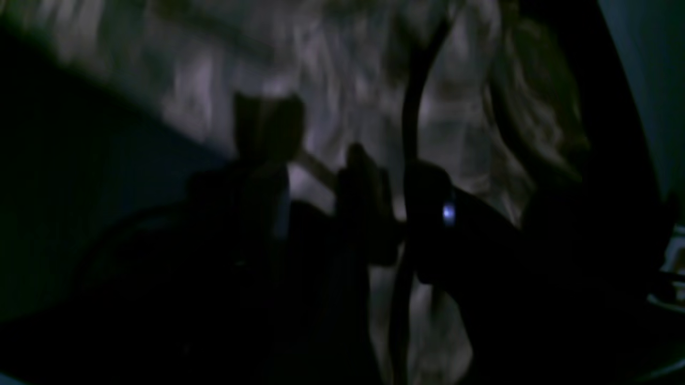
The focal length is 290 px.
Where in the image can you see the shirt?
(332,69)

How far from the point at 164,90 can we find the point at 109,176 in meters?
0.045

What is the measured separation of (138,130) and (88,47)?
1.54 inches

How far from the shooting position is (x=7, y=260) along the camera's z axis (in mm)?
117

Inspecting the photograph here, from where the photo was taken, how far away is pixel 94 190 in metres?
0.129

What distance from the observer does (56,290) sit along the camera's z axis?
125 mm

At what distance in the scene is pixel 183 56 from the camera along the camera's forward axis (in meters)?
0.134

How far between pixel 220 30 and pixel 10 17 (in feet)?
0.256

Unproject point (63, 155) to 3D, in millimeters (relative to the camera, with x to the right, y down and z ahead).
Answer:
(-119, -16, 123)

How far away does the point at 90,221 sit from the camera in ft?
0.420

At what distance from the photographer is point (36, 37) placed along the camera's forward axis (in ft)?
0.378

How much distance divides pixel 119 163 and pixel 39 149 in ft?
0.092

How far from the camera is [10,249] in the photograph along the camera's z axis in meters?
0.117

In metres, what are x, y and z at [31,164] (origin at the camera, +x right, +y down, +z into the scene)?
(-0.128, -0.012, 0.118)

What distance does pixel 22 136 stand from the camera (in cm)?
11.6
